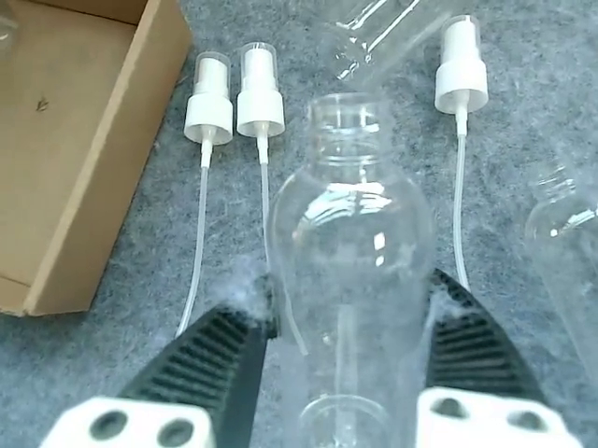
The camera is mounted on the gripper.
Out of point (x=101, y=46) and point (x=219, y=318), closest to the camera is point (x=219, y=318).
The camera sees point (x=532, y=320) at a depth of 18.5 centimetres.
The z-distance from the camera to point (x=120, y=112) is 17.7 centimetres.
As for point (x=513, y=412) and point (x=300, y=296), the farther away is point (x=300, y=296).
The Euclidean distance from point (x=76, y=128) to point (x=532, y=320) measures 23.9 centimetres.
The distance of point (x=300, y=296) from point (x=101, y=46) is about 18.9 centimetres.
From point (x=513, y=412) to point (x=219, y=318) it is 6.9 centimetres.
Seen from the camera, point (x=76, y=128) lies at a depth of 22.1 centimetres.
